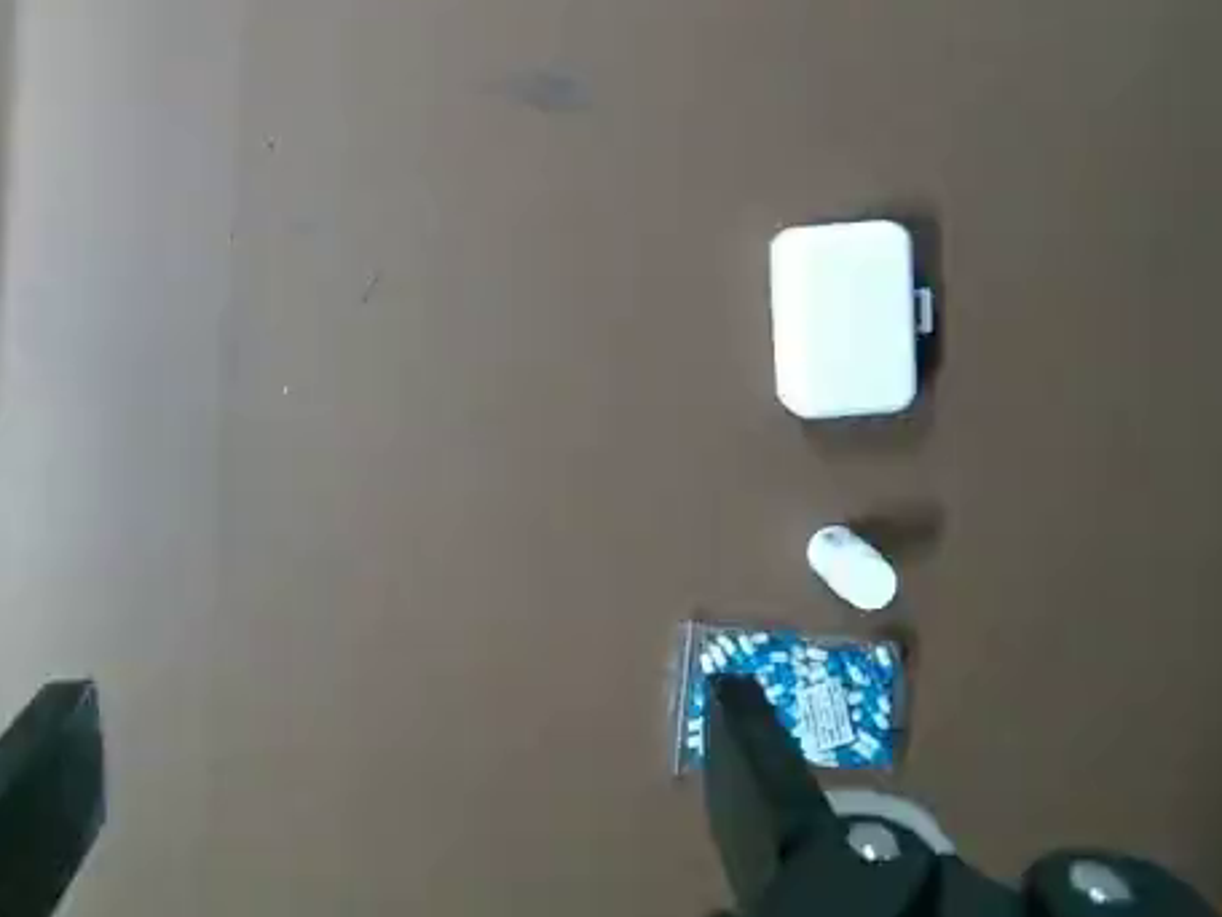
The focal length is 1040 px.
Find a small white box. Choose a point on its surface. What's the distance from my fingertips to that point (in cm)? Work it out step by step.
Where the fingertips would meet: pixel (410, 687), depth ≈ 15.6 cm
Small white box: pixel (848, 298), depth ≈ 57.2 cm
Forward = object depth - fingertip depth = 57.2 - 15.6 = 41.6 cm
Right of the fingertips ≈ 21.9 cm
Down from the fingertips ≈ -6.8 cm
Straight-line distance = √(forward² + right² + down²) = √(41.6² + 21.9² + (-6.8)²) = 47.5 cm
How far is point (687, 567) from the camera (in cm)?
62.3
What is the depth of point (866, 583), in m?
0.572
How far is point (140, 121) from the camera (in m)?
0.588
